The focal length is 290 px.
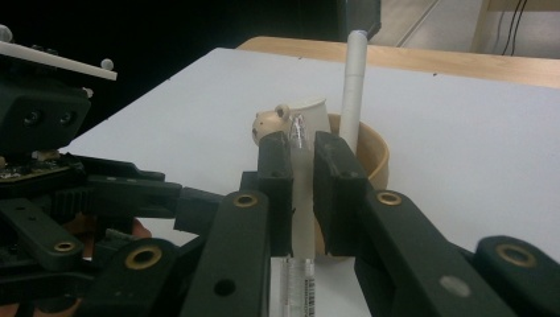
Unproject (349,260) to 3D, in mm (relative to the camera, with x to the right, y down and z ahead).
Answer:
(50, 72, 204)

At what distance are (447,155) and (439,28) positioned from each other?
2.03 meters

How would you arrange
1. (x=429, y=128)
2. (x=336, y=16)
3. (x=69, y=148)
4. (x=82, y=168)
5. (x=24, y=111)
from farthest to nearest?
(x=336, y=16), (x=69, y=148), (x=429, y=128), (x=82, y=168), (x=24, y=111)

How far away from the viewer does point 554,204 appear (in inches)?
7.96

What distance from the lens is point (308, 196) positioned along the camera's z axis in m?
0.09

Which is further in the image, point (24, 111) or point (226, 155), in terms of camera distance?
point (226, 155)

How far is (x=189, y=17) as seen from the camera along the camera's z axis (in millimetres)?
885

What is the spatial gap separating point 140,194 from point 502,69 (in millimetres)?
432

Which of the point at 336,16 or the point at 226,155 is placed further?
the point at 336,16

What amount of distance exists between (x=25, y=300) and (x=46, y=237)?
0.02 m

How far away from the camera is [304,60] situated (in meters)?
0.45

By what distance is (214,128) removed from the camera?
36.1cm

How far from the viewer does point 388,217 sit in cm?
6.4

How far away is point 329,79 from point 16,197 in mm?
346

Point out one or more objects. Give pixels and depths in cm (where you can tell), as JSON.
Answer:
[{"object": "white stick", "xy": [355, 89], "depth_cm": 18.0}, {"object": "clear pen", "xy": [301, 198]}, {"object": "tan holder", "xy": [370, 148], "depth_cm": 19.1}]

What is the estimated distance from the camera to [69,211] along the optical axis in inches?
5.36

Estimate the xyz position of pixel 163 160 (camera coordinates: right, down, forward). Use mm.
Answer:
(-136, 1, 337)

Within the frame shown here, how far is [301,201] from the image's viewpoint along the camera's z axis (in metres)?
0.09
